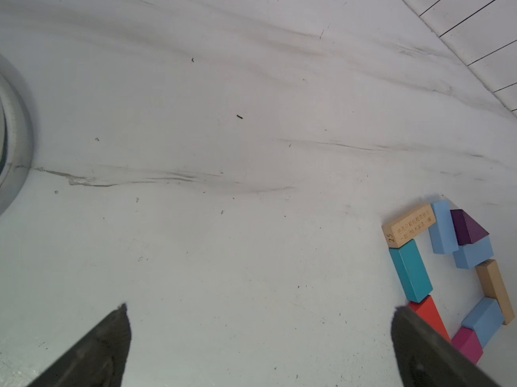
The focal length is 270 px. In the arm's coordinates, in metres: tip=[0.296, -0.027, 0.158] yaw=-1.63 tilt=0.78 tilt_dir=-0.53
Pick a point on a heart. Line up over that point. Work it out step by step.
Heart: pixel (484, 316)
Spot straight below the gripper: (178, 266)
Error right in the image ≈ 0.378 m
Error up in the image ≈ -0.074 m
Image right, in the arm's axes = (cos(yaw), sin(yaw)) = (cos(-1.63), sin(-1.63)) = (-0.059, -0.998)
Image up, in the arm's axes = (-sin(yaw), cos(yaw)) = (0.998, -0.059)
Move = error right × image right + error up × image up = 0.378 × (-0.059, -0.998) + (-0.074) × (0.998, -0.059) = (-0.096, -0.373) m
Target = tip + move = (0.296, -0.027) + (-0.096, -0.373) = (0.200, -0.400) m
Distance to move = √((-0.096)² + (-0.373)²) = 0.385 m
Already lined up (within 0.02 m)? 0.385 ≥ 0.02, so no
